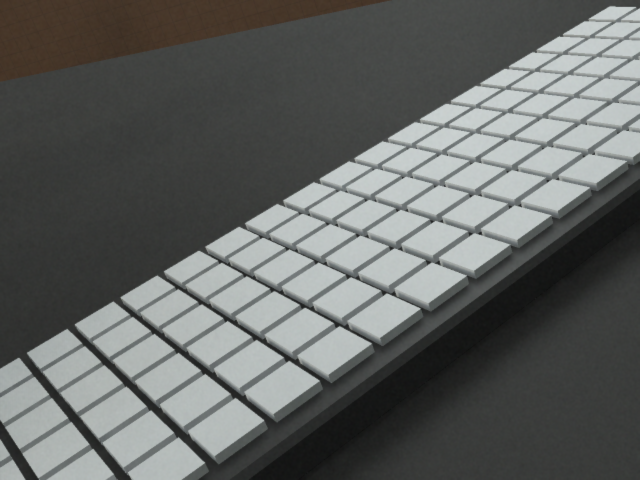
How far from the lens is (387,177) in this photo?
33.7 cm

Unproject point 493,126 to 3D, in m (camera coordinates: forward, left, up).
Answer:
(0.348, -0.070, 0.046)

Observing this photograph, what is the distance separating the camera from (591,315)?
252 mm

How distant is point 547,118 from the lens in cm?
34.6

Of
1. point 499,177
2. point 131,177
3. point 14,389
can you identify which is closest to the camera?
point 14,389

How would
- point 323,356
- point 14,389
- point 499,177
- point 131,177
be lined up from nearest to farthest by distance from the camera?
point 323,356, point 14,389, point 499,177, point 131,177

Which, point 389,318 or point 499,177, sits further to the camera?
point 499,177

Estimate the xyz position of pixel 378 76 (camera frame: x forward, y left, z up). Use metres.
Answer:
(0.504, -0.034, 0.096)

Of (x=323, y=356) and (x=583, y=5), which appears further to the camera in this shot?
(x=583, y=5)

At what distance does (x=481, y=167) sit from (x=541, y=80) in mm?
79

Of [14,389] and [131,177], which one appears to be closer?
[14,389]

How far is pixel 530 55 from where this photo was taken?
15.96 inches

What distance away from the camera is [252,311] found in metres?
0.280

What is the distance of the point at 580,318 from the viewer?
0.827ft

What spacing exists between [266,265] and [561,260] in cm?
10.1

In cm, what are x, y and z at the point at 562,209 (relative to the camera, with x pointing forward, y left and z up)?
(27.6, -7.8, 1.0)

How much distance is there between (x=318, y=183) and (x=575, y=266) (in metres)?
0.125

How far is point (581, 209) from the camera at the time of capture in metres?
0.277

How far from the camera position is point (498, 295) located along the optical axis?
254 mm

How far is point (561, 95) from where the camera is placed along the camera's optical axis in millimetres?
357

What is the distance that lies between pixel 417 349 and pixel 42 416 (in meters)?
0.117

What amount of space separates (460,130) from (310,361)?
153 millimetres
